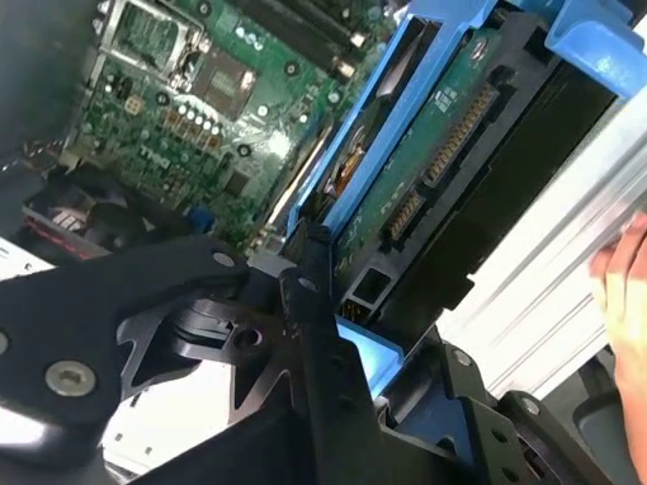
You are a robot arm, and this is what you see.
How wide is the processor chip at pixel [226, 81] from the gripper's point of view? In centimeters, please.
4.3
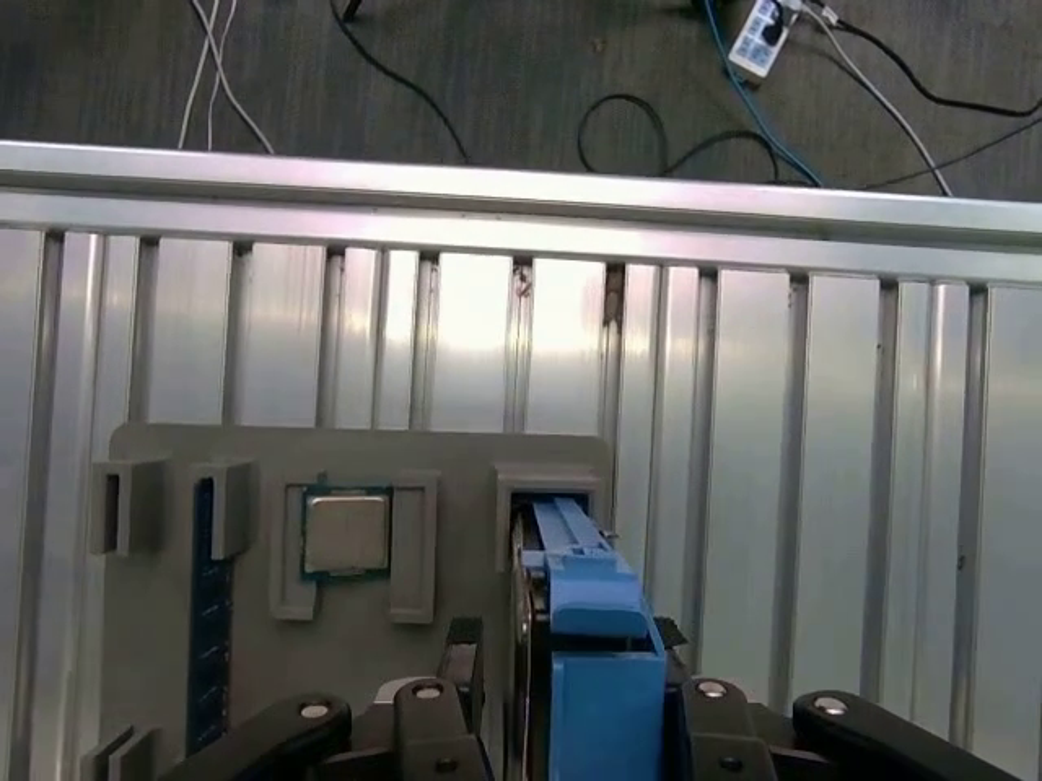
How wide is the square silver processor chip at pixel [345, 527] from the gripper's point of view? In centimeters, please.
3.2
